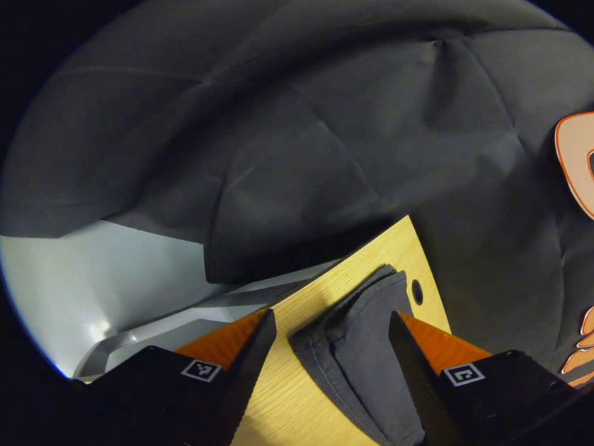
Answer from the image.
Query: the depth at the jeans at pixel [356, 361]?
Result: That's 7.1 inches.
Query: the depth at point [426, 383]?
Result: That's 2.4 inches.
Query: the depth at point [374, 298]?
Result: That's 9.2 inches.
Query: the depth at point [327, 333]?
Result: That's 6.8 inches.
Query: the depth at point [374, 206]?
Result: That's 21.7 inches.
